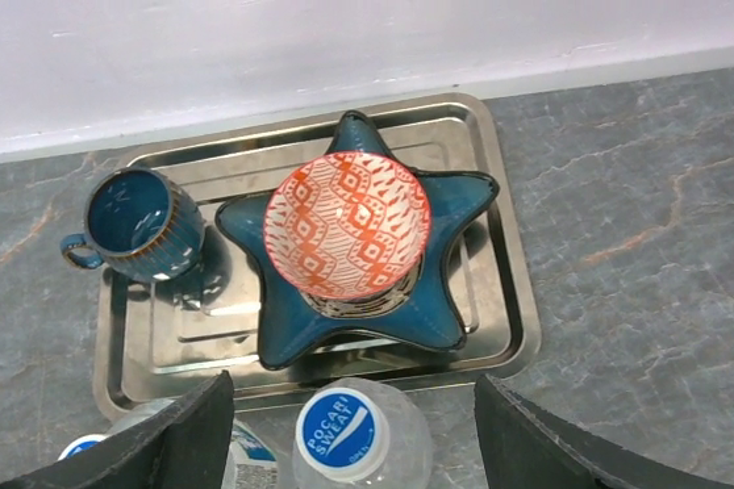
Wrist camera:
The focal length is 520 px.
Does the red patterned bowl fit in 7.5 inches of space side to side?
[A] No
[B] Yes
B
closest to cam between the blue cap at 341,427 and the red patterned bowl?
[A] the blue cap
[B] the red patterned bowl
A
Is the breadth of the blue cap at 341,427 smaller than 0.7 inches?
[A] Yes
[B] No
B
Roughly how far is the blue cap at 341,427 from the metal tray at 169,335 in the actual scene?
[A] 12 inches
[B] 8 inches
A
